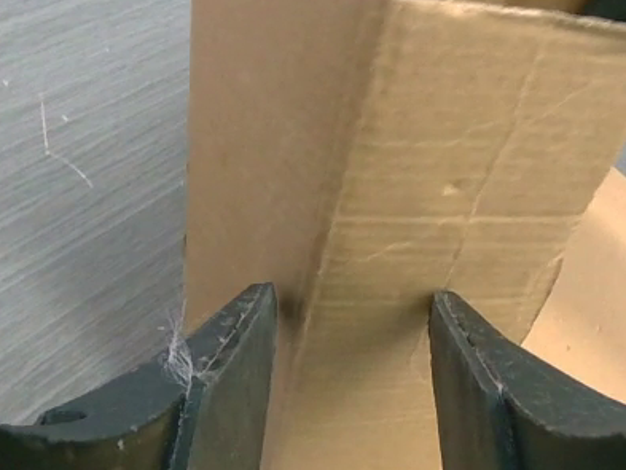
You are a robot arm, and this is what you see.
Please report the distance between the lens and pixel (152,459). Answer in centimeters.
6.4 centimeters.
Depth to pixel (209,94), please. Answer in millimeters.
Somewhere near 159 millimeters.
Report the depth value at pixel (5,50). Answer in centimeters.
Depth: 33.1 centimeters.
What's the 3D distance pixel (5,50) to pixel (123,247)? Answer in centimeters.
About 13.3 centimeters.
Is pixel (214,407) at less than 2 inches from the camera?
No.
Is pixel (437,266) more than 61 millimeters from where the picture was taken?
Yes.
